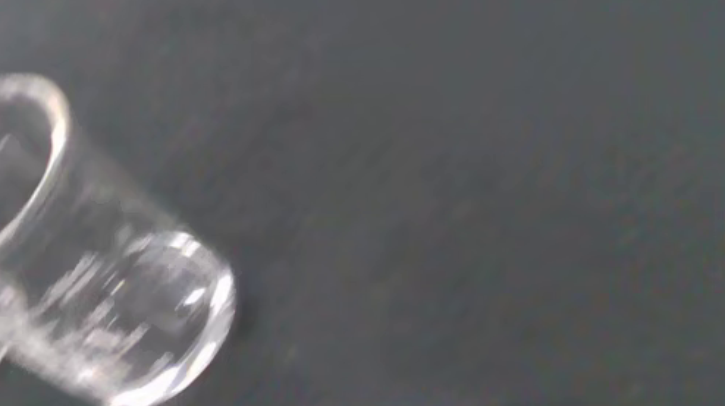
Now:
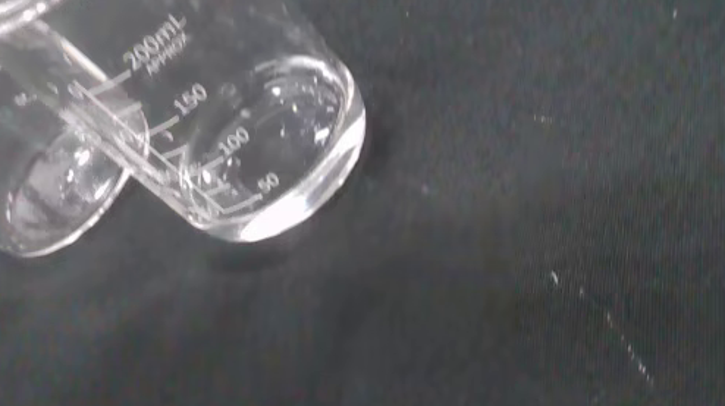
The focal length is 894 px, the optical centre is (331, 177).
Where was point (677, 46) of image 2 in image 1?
[474, 231]
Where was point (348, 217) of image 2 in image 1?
[228, 382]
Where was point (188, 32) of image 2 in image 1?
[92, 260]
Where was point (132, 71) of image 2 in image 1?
[46, 299]
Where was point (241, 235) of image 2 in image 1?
[129, 404]
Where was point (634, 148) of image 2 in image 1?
[451, 319]
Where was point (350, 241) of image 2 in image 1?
[231, 404]
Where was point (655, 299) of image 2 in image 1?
out of view
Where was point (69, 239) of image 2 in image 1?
out of view
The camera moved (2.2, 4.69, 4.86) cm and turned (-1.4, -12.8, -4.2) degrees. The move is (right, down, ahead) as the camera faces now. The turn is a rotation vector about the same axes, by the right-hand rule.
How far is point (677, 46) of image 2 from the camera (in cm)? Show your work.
Same point in image 1: (474, 231)
Lens distortion: small
Without the rotation = (474, 231) rotated by (1.4, 12.8, 4.2) degrees = (686, 230)
Disparity in y = 230 - 46 = 184 px
Pixels from centre = 230 - 177 = 53 px
Depth = (focal length * move down - pixels from centre * move ahead) / disparity = (894 * 4.69 - 53 * 4.86) / 184 = (4192.86 - 257.58) / 184 = 3935.28 / 184 = 21.4 cm
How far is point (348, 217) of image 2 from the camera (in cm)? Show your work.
Same point in image 1: (228, 382)
Lens distortion: small
Without the rotation = (228, 382) rotated by (1.4, 12.8, 4.2) degrees = (415, 358)
Disparity in y = 358 - 217 = 141 px
Pixels from centre = 358 - 177 = 181 px
Depth = (focal length * move down - pixels from centre * move ahead) / disparity = (894 * 4.69 - 181 * 4.86) / 141 = (4192.86 - 879.66) / 141 = 3313.2 / 141 = 23.5 cm
